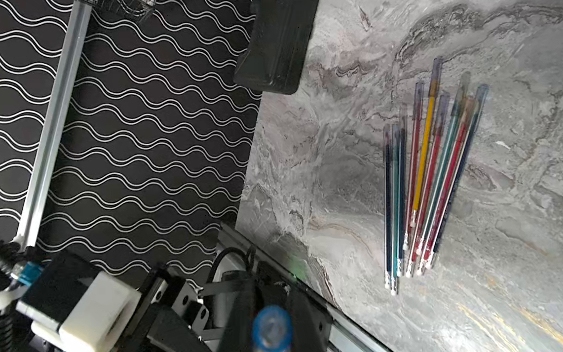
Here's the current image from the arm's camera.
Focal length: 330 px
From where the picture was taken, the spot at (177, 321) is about 24.8 cm away.
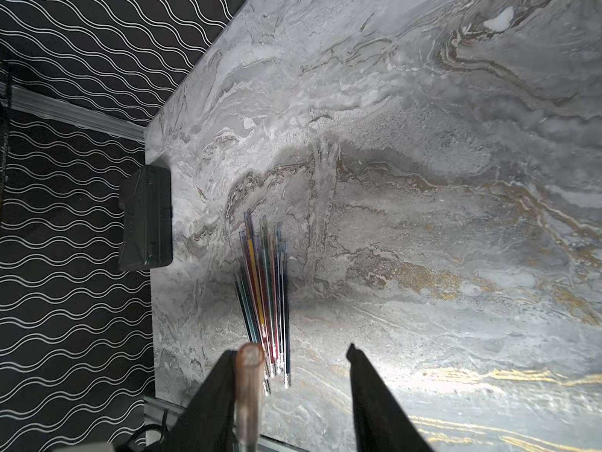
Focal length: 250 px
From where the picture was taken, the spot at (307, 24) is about 38.2 cm away.
